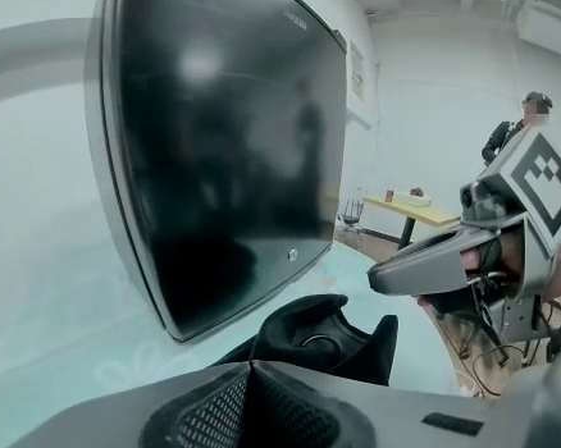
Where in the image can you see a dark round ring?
(322, 343)

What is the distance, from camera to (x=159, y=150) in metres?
0.135

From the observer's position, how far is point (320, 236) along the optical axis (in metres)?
0.403

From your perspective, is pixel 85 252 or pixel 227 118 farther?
pixel 85 252

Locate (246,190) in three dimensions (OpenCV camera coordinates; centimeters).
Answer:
(-3.7, -3.8, 21.2)

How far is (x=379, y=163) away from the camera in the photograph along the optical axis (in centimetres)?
251.5

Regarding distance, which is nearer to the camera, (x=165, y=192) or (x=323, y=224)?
(x=165, y=192)

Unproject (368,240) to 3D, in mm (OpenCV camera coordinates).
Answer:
(1177, 186, 2524)

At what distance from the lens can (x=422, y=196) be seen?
4.794 ft

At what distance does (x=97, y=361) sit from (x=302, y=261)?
0.371 metres

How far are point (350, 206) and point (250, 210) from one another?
225.6 cm

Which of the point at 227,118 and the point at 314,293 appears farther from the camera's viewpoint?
the point at 314,293

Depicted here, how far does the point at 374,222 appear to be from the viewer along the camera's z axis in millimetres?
2643

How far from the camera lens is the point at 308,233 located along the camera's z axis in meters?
0.347

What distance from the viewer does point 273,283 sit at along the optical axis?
0.956 ft

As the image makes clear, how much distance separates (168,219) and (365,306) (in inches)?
12.92

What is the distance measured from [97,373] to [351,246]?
203.3cm

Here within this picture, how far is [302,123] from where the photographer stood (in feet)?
0.869
